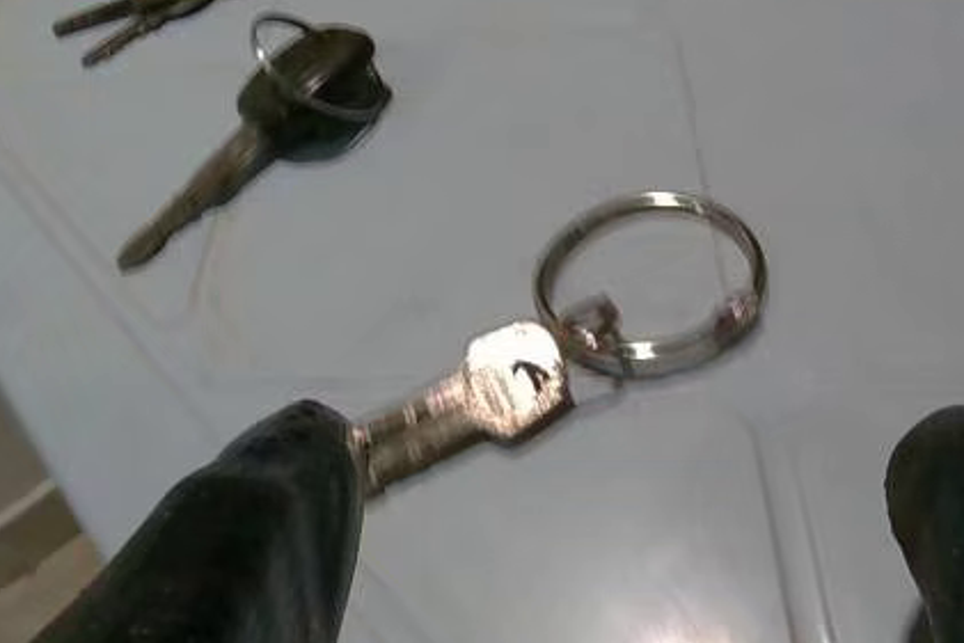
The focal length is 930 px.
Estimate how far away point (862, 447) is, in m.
0.143
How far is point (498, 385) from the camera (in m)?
0.163
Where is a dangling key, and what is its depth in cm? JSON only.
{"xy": [328, 62], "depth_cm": 21.4}
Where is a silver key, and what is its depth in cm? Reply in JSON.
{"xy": [507, 392], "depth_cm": 16.1}
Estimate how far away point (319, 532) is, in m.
0.086
